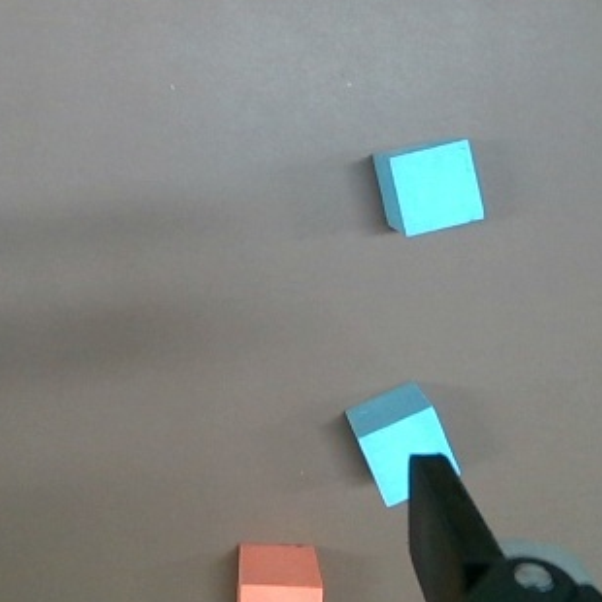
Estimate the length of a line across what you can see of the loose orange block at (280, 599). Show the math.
Real size: about 6.4 cm
Opposite edges: (237, 599), (323, 599)
Size in pixels = 323 - 237 = 86 px
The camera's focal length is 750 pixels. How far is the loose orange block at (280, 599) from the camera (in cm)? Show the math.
Depth = focal length * real size / size in pixels = 750 * 6.4 / 86 = 55.8 cm
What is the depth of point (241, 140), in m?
0.586
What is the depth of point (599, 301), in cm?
60.7
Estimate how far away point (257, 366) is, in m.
0.602
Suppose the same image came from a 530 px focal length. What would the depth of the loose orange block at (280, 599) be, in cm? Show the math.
Depth = focal length * real size / size in pixels = 530 * 6.4 / 86 = 39.4 cm
